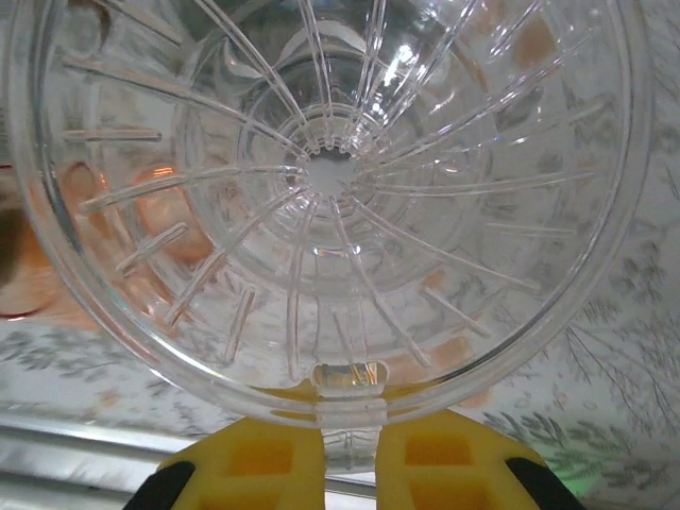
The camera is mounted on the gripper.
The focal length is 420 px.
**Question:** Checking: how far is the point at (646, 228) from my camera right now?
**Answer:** I'd estimate 9.9 in.

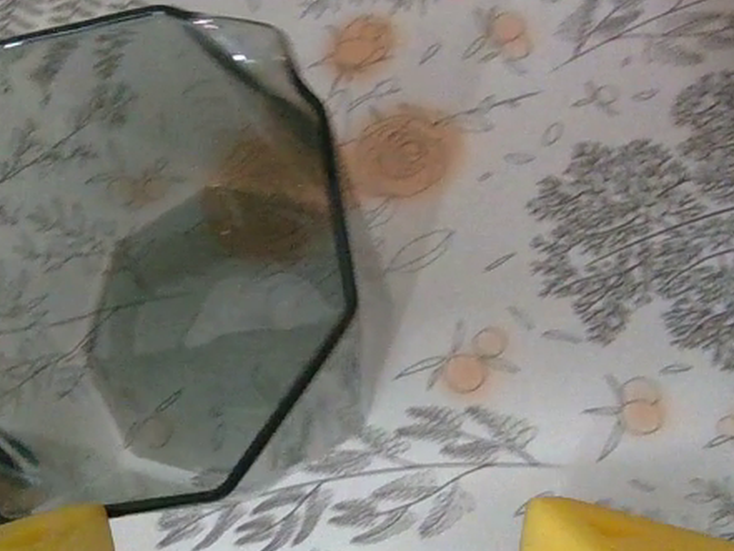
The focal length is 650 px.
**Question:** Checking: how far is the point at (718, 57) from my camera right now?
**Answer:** I'd estimate 7.9 in.

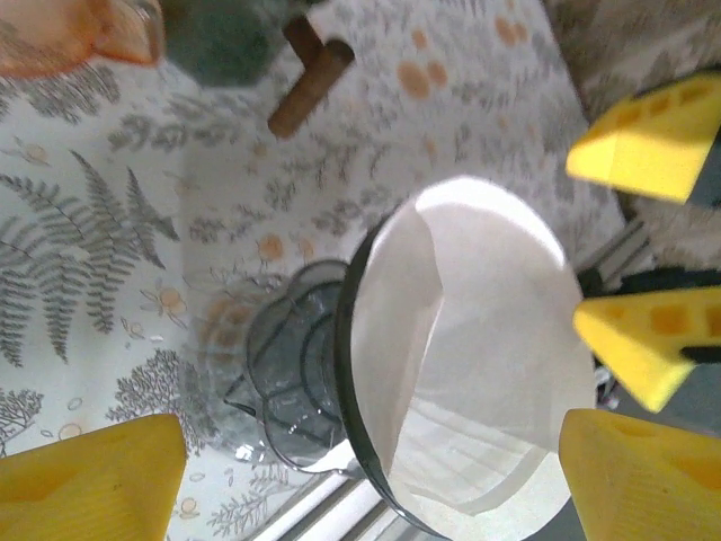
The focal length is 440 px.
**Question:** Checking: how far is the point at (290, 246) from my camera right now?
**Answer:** I'd estimate 12.0 in.

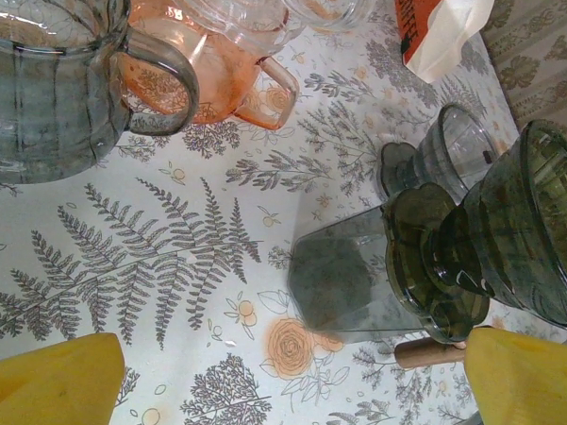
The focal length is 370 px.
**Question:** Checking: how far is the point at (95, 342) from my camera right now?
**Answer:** I'd estimate 3.3 in.

